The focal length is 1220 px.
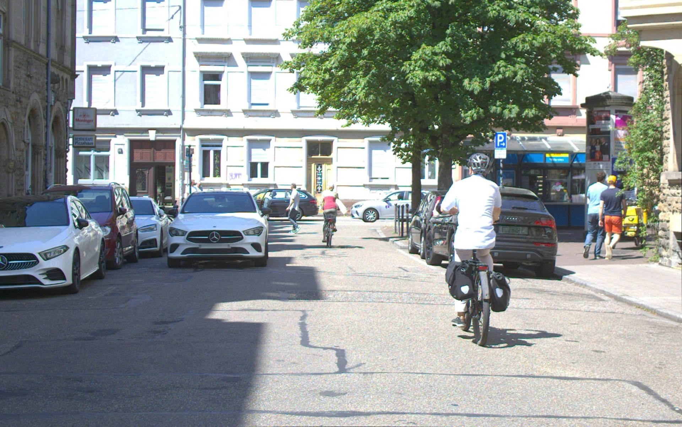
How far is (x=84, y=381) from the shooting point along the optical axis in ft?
31.7

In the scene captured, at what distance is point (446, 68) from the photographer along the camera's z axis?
3129 cm

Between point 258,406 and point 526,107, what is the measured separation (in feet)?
78.3

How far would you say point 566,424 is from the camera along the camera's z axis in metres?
7.81

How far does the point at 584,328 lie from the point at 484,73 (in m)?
18.7

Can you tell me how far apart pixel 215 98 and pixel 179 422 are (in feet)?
176

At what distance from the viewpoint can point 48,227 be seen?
693 inches

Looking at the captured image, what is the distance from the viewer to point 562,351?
37.4 feet

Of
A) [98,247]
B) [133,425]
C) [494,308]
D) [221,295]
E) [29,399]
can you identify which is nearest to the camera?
[133,425]

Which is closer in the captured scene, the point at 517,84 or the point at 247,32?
the point at 517,84

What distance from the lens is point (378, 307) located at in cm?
1468

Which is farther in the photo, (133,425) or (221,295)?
(221,295)

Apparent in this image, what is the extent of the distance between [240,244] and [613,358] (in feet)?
37.2

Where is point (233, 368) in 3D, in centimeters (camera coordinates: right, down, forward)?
(-88, 131, 1015)

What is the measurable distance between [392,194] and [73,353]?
49924mm

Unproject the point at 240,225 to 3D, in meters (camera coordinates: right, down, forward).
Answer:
(-1.76, 0.28, 21.82)

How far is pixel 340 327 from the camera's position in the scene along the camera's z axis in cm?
1276

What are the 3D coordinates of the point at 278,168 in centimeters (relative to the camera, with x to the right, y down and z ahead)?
(-302, -199, 6074)

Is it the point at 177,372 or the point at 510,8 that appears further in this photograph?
the point at 510,8

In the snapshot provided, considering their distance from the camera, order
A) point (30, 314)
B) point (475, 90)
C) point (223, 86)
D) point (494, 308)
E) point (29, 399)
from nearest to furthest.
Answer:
point (29, 399)
point (494, 308)
point (30, 314)
point (475, 90)
point (223, 86)

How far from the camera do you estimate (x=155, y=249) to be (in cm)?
2683

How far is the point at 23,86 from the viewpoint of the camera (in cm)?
3338

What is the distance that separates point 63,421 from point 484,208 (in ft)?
16.9
